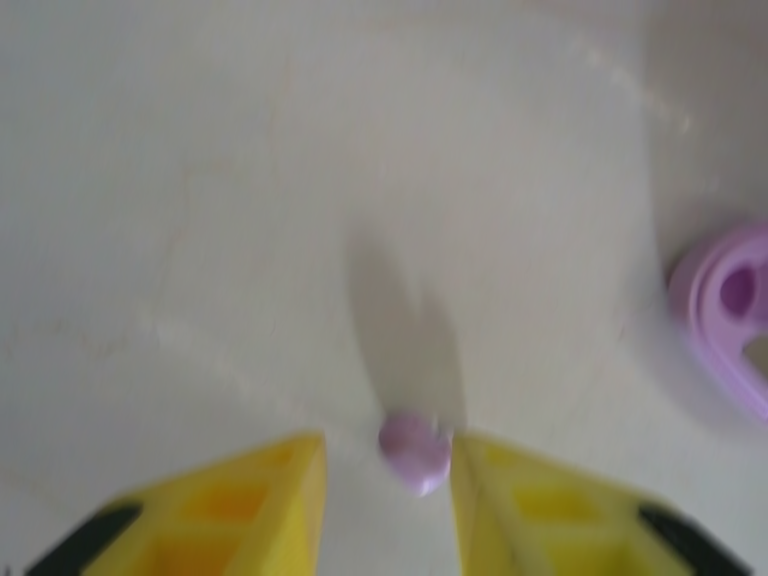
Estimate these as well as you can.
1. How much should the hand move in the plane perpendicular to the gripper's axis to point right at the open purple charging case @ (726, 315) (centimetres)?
right 8.1 cm / up 1.6 cm
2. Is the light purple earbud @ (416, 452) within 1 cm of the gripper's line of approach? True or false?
false
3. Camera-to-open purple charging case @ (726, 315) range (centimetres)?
11.2 cm
